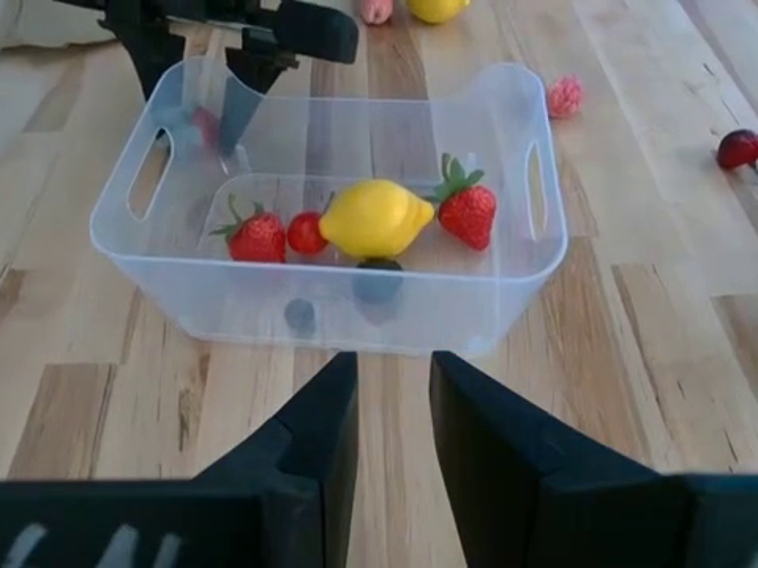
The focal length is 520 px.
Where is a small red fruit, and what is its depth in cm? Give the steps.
Position in the image: (305, 239)
Edges: (300, 214), (311, 254)
Apparent size = √((311 − 300)² + (254 − 214)²) = 41 px
Real size ≈ 2.3 cm
Distance = focal length × real size ÷ apparent size = 520 × 2.3 ÷ 41 = 29.2 cm
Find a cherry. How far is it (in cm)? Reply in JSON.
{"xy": [741, 147], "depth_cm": 31.7}
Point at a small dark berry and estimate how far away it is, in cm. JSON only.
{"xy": [376, 286], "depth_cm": 20.6}
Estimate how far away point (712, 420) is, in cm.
24.2
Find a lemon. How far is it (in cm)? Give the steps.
Position in the image: (376, 218)
Edges: (339, 194), (410, 244)
Apparent size = √((410 − 339)² + (244 − 194)²) = 87 px
Real size ≈ 4.7 cm
Distance = focal length × real size ÷ apparent size = 520 × 4.7 ÷ 87 = 28.1 cm
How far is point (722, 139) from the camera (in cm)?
34.7
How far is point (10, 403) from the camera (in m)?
0.26
